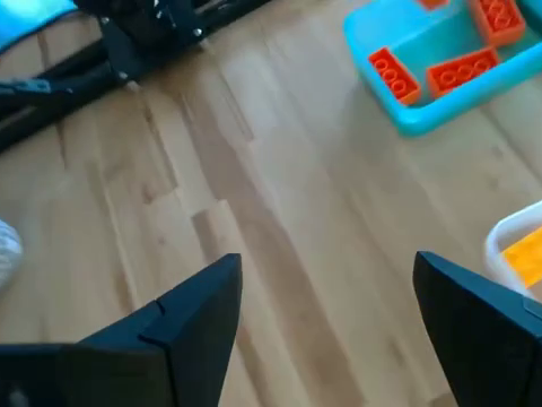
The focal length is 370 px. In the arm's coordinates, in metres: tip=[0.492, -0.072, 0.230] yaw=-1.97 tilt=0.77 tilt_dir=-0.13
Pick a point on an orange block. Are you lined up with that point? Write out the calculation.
Orange block: at (404, 86)
Going straight down, the gripper lands at: (375, 322)
Offset right in the image ≈ 0.044 m
Offset up in the image ≈ 0.216 m
Image right, in the arm's axes = (cos(yaw), sin(yaw)) = (cos(-1.97), sin(-1.97)) = (-0.389, -0.921)
Image up, in the arm's axes = (-sin(yaw), cos(yaw)) = (0.921, -0.389)
Move = offset right · image right + offset up · image up = 0.044 · (-0.389, -0.921) + 0.216 · (0.921, -0.389) = (0.182, -0.125) m
Target = tip + move = (0.492, -0.072) + (0.182, -0.125) = (0.674, -0.197) m
Length of the move = √(0.182² + (-0.125)²) = 0.221 m
Lined up (within 0.02 m)? 0.221 ≥ 0.02, so no
